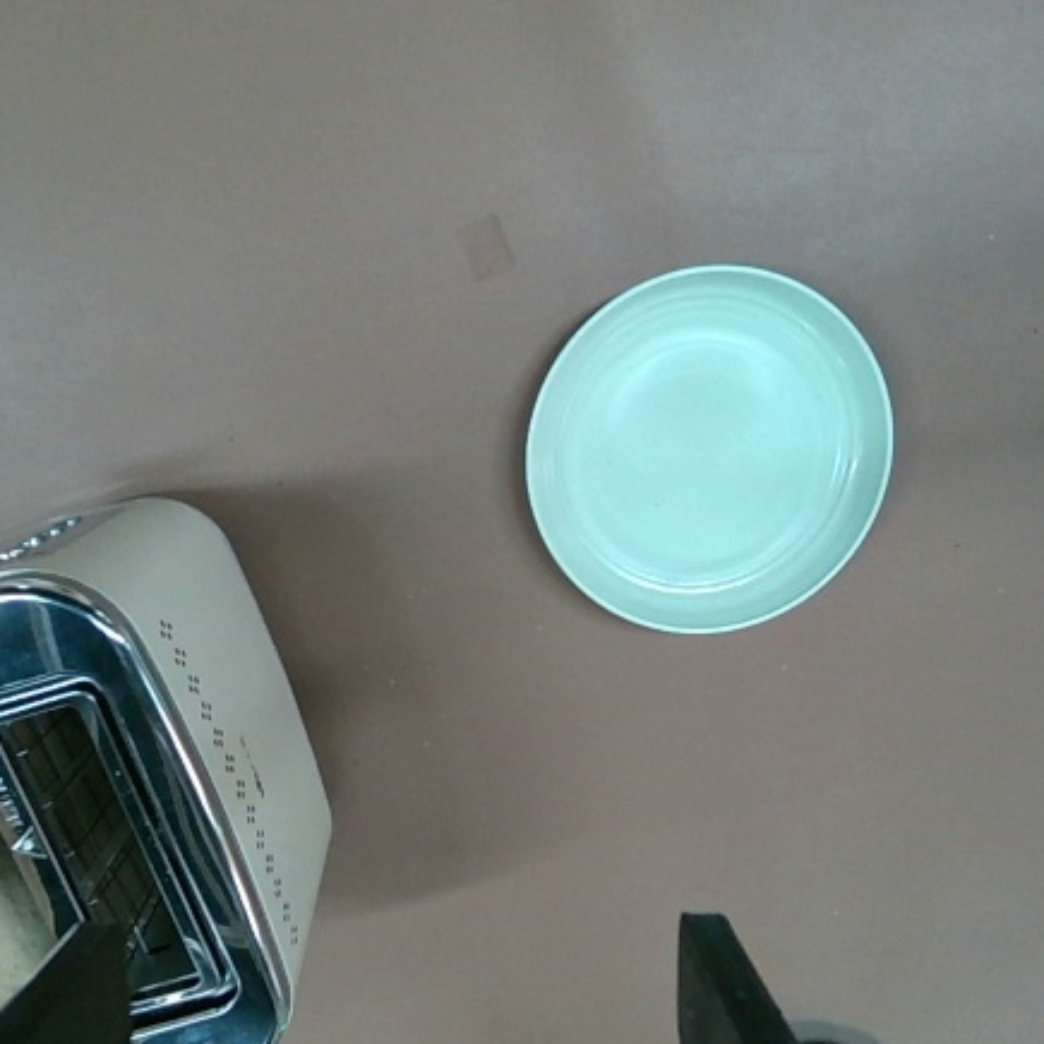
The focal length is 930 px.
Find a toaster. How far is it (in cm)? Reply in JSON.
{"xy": [94, 661], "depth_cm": 35.5}
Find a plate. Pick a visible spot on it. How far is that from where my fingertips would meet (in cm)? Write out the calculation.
Where the fingertips would meet: at (410, 937), depth ≈ 16.4 cm
Plate: at (709, 450), depth ≈ 51.6 cm
Ahead = object depth − fingertip depth = 51.6 − 16.4 = 35.2 cm
Right of the fingertips ≈ 14.4 cm
Down from the fingertips ≈ -13.8 cm
Straight-line distance = √(ahead² + right² + down²) = √(35.2² + 14.4² + (-13.8)²) = 40.5 cm
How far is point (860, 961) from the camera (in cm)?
62.4
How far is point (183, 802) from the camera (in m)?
0.38
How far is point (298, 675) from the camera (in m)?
0.55
